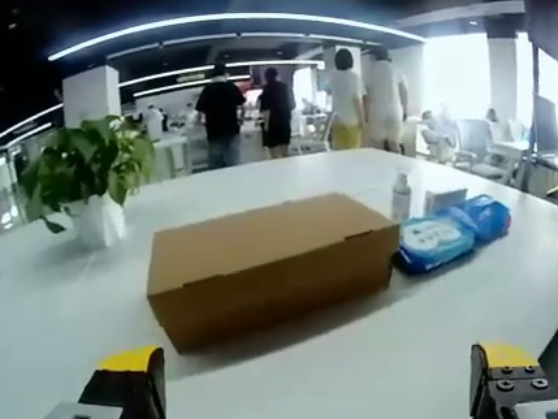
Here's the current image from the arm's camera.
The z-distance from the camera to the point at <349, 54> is 270.6 cm.
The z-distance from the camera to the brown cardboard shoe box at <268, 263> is 26.8 cm.
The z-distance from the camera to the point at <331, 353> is 25.5 cm.
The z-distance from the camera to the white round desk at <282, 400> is 20.9 cm.
